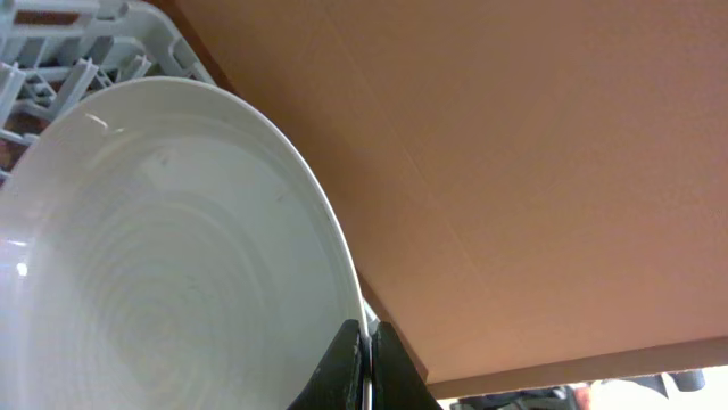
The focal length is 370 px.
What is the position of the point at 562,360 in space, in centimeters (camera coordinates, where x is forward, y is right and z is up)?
(50.2, 27.7, -21.4)

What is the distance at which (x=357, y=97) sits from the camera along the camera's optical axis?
1.561 feet

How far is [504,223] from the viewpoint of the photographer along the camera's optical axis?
0.459m

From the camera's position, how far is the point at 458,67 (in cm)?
41.8

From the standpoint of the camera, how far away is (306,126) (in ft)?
1.707

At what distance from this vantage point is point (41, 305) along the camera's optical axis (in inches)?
6.70

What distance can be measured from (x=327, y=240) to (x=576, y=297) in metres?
0.435

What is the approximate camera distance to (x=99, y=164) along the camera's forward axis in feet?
0.547

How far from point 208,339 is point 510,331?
1.500ft

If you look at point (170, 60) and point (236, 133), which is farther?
point (170, 60)

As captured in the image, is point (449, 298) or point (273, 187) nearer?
point (273, 187)

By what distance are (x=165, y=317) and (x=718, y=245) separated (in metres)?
0.502

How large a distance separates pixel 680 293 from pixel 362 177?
0.393 m

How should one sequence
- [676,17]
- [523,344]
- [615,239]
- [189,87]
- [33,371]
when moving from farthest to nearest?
[523,344]
[615,239]
[676,17]
[33,371]
[189,87]

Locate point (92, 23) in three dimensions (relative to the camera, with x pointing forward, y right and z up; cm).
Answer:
(33.5, -24.6, 16.6)

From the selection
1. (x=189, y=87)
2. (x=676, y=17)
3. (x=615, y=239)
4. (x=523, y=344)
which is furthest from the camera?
(x=523, y=344)

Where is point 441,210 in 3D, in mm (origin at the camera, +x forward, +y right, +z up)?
(485, 106, -8)

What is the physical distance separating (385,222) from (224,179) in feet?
1.265

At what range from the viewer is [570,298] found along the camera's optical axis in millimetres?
458

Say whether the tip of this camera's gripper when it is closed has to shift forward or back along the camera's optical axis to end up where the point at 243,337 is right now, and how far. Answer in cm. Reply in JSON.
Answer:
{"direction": "forward", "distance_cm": 6.4}

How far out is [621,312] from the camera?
0.438 metres

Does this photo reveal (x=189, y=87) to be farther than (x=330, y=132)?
No

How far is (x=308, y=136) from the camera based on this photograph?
52.4 cm

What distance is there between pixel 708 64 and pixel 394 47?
0.302 m

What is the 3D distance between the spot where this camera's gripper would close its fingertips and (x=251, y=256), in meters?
0.077

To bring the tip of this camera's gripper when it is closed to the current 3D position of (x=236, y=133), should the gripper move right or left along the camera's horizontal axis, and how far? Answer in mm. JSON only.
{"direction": "left", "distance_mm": 49}

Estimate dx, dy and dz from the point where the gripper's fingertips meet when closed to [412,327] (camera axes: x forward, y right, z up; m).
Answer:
(0.479, 0.080, -0.157)
